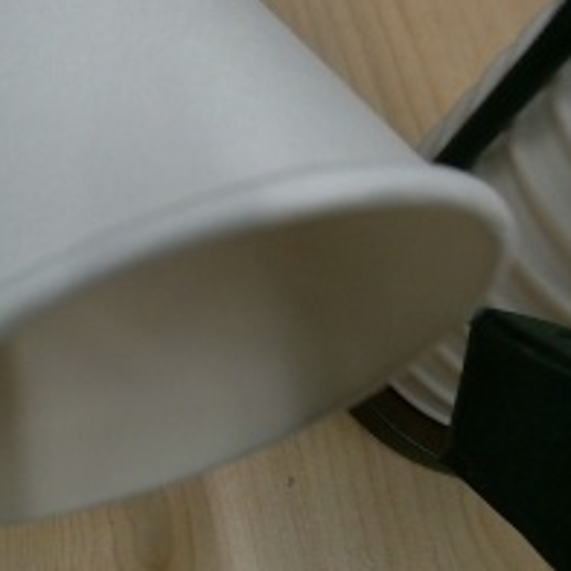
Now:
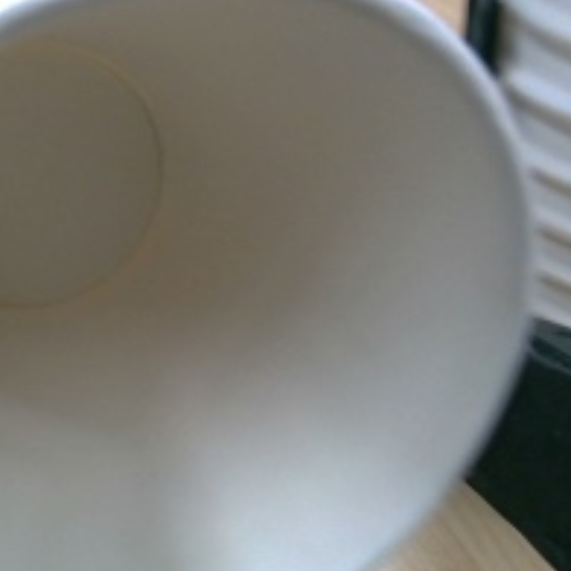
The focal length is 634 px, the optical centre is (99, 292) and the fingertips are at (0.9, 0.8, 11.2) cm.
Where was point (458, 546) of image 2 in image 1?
[294, 443]
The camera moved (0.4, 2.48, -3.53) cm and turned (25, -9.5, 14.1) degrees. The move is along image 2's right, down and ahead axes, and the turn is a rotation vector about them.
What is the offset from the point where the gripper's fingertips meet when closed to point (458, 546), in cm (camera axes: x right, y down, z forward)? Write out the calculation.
Same point in image 1: (294, 443)
Lens distortion: small
Corrected for the turn = (294, 443) rotated by (-25, 9.5, -14.1) degrees = (562, 729)
Parallax in y = 729 - 546 = 183 px
Pixels from centre = 729 - 292 = 437 px
Depth = (focal length · move down - pixels from centre · move ahead) / parallax = (634 · 2.48 - 437 · (-3.53)) / 183 = (1572.32 - (-1542.61)) / 183 = 3114.93 / 183 = 17.0 cm
Right of the camera = (x - centre x) · depth / focal length = (458 - 99) · 17.0 / 634 = 9.6 cm
Down from the camera = (y - centre y) · depth / focal length = (546 - 292) · 17.0 / 634 = 6.8 cm
Offset = (right, down, depth) - fingertips = (9.6, 6.8, 17.0) - (0.9, 0.8, 11.2) = (8.7, 6.0, 5.8) cm
If I closed now, would that point be between the fingertips? no
